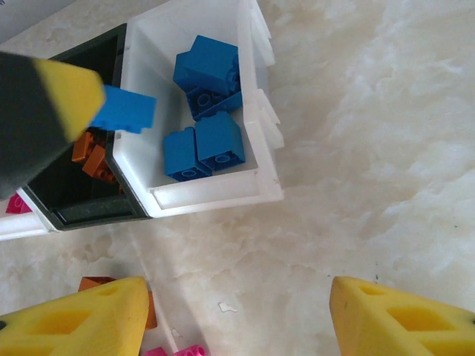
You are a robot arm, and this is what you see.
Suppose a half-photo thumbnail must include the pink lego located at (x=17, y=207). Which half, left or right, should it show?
left

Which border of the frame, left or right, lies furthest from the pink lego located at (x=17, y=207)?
right

